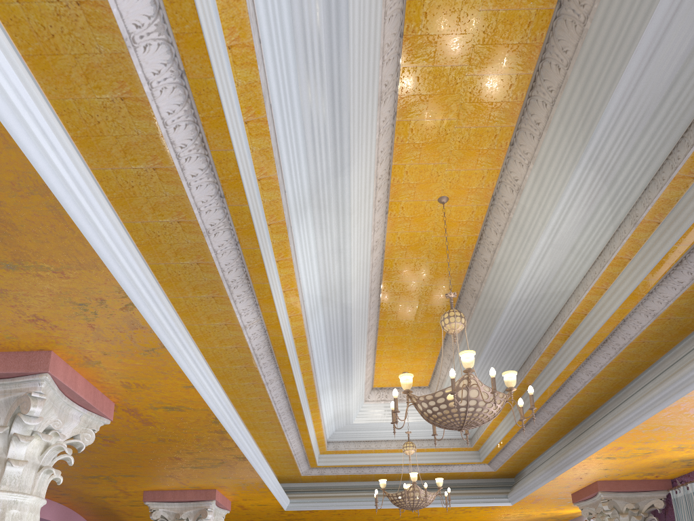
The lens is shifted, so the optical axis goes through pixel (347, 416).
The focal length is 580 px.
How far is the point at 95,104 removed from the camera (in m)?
2.63

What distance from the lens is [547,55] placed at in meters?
3.66

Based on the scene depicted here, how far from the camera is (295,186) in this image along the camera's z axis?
13.0 feet

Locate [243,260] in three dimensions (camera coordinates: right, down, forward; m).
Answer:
(-0.71, -1.08, 4.00)

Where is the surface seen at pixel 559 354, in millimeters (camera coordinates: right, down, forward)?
(2207, -646, 6029)

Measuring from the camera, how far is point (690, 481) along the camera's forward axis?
7681mm

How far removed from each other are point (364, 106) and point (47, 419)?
2998 mm

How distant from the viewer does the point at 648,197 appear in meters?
3.89

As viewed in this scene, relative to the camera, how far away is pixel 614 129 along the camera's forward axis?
12.1 ft

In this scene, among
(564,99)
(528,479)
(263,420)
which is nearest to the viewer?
(564,99)

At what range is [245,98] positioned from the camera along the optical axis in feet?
9.73

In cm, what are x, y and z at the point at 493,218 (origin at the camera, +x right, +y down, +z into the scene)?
(130, -176, 516)

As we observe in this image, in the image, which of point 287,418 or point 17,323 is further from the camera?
point 287,418

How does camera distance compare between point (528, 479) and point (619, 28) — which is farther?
point (528, 479)

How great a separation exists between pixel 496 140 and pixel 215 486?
5.69 m

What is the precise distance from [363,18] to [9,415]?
10.6ft

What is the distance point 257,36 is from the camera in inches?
109

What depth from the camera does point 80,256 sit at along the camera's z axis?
280 cm

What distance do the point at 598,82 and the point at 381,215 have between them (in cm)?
202

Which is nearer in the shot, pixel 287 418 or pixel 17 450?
pixel 17 450

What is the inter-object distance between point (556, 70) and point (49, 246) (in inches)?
126

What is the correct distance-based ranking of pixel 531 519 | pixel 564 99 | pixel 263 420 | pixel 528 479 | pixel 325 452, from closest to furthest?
1. pixel 564 99
2. pixel 263 420
3. pixel 528 479
4. pixel 325 452
5. pixel 531 519

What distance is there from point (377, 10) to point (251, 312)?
2.22 m
